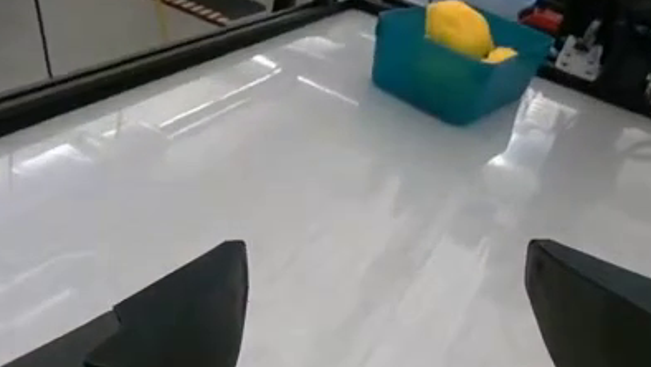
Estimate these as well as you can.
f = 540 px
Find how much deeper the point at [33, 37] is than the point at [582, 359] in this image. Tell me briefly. Around 229.3cm, I think.
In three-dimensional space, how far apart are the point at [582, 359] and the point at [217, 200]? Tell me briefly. I'd say 26.4cm.
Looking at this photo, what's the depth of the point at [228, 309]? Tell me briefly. The point at [228, 309] sits about 9.8cm away.
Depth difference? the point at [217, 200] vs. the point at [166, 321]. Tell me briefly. Something like 25.4cm.
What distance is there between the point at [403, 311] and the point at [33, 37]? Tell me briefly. Best guess: 258.6cm.
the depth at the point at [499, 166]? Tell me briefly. Approximately 44.0cm.
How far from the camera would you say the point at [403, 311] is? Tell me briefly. Estimated at 28.1cm.
